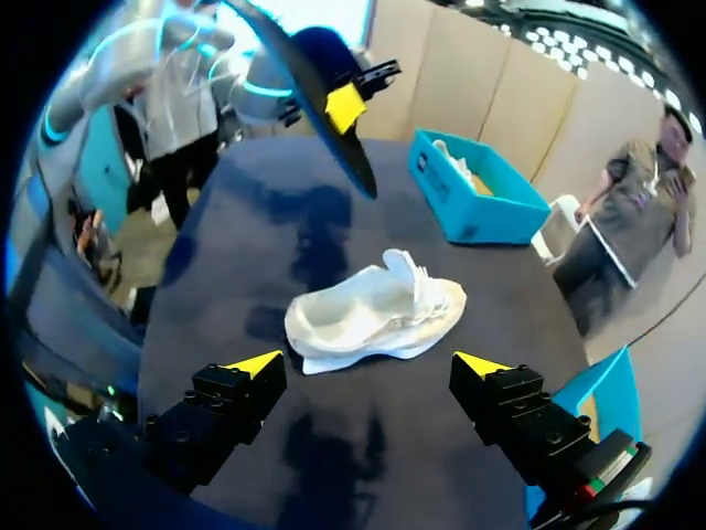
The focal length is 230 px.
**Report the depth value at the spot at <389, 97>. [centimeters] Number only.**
162.0

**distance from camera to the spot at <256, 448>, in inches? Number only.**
8.7

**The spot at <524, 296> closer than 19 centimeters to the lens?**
no

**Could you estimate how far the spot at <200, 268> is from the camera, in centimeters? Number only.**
37.0

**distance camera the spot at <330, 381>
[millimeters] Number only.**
302

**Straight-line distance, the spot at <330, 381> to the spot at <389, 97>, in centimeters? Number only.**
215.1

